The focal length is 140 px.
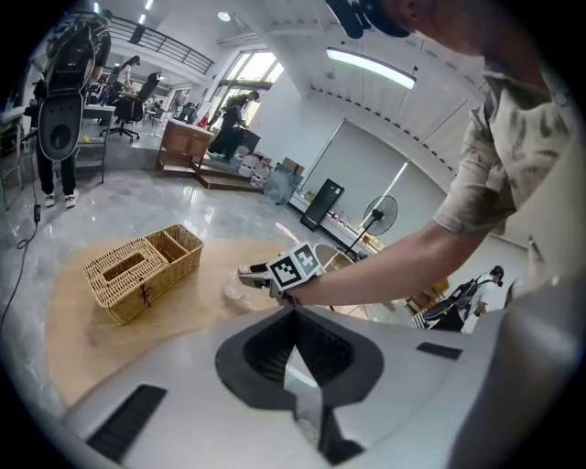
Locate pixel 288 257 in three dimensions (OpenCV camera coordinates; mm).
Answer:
(-8, 41, 254)

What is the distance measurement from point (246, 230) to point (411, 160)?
370.6 cm

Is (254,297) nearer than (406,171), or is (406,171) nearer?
(254,297)

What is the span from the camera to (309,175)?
3.267 metres

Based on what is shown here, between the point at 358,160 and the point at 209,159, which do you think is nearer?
the point at 209,159

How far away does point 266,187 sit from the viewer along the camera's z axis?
3.082 metres

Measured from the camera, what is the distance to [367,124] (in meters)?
2.409

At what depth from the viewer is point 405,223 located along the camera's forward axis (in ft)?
8.900

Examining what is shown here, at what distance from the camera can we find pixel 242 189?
2572 millimetres

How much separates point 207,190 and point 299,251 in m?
2.216

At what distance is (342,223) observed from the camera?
320.8cm

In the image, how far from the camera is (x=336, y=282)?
25.1cm

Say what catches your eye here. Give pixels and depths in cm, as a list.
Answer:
- container [233,292]: 39.3 cm

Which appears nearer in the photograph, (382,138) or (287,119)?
(382,138)

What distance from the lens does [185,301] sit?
300 mm

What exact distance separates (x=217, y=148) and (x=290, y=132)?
1.896 m

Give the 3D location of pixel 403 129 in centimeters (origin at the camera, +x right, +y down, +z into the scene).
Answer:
(236.5, -228.3, 204.9)

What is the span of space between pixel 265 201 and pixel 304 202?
1006 mm
